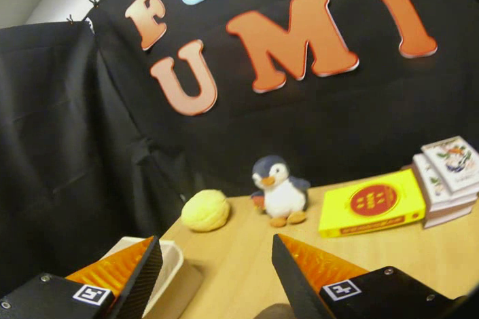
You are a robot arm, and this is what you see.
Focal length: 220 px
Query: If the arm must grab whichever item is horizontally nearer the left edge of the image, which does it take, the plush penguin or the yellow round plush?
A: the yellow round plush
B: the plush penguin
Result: A
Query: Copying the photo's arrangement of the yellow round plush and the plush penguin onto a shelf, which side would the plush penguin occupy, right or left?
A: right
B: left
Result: A
